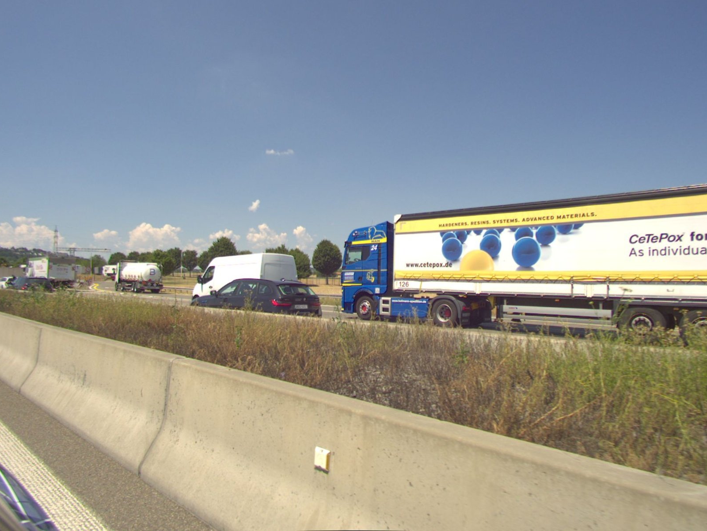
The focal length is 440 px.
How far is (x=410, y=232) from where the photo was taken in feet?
52.9

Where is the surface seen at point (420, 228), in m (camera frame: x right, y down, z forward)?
(2.45, -1.32, 15.92)

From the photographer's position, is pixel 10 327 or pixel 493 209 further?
pixel 493 209

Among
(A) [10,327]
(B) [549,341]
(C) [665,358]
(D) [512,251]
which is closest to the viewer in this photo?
(A) [10,327]

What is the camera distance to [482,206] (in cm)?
1437

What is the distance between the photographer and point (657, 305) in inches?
453

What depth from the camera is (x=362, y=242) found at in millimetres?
17699

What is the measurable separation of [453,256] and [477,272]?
1007 mm

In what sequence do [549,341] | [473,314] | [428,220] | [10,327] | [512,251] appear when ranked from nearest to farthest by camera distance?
1. [10,327]
2. [549,341]
3. [512,251]
4. [473,314]
5. [428,220]

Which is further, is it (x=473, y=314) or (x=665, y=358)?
(x=473, y=314)

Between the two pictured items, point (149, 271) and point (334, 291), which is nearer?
point (334, 291)

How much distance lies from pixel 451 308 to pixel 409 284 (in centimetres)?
239

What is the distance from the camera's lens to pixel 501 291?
13.8 metres

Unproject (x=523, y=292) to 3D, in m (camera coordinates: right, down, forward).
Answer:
(5.17, 0.79, 13.33)

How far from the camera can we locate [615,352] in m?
9.63

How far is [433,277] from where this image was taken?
15.4 m

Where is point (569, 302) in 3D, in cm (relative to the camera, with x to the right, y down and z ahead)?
(627, 106, 1276)

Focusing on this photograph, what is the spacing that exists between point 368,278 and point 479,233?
4.87 metres

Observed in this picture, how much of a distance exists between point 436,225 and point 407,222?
6.67ft

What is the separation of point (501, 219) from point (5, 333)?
12605mm

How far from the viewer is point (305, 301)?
10.2 metres

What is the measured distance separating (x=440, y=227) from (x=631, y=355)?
24.5 ft

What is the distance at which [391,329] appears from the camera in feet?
46.2
